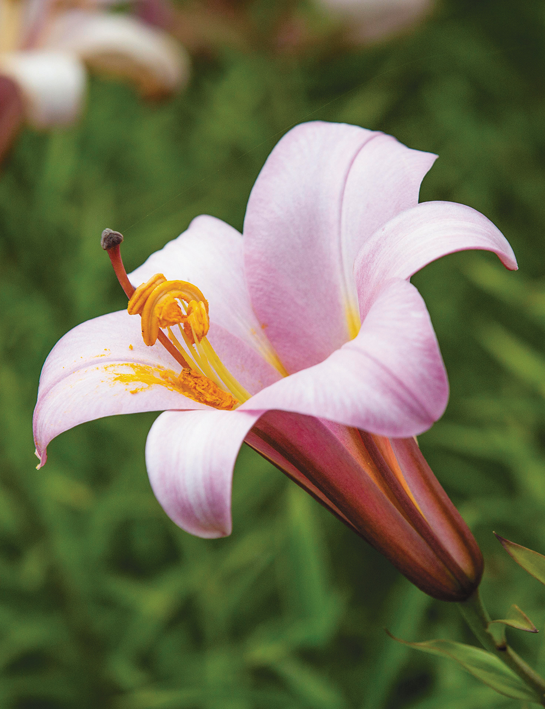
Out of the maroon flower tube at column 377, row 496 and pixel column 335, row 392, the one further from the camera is the maroon flower tube at column 377, row 496.
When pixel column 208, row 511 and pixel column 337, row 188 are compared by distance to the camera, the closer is pixel column 208, row 511.
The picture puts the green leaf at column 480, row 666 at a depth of 35.8 cm.
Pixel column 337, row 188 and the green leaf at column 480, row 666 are 16.6 cm apart.
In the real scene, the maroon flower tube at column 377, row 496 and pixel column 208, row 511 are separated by 6.9 cm, point to point.
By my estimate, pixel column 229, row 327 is 40.7 cm from the camera.
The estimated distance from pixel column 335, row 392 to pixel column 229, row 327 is 10.6 cm.
